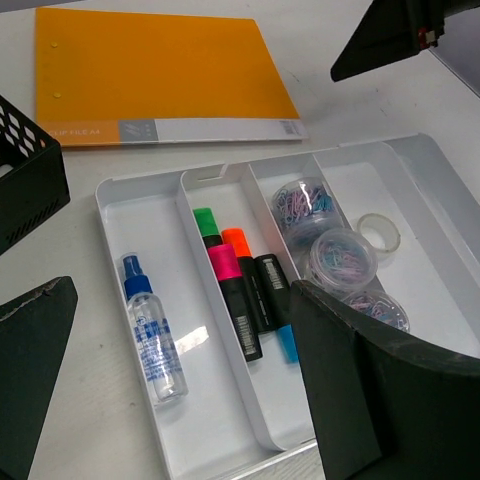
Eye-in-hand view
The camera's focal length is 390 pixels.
The orange folder is fixed. To meet it, should the tray at pixel <243, 414> go farther from the camera or closer to the camera? Reply with one of those two words. Return JSON.
Answer:
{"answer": "farther"}
In terms of the image's left and right, which way does the tray at pixel <243, 414> go to reach the orange folder? Return JSON.
Answer:
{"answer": "left"}
From the tray at pixel <243, 414>, is the orange folder down or up in the frame? Return JSON.
Answer:
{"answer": "up"}
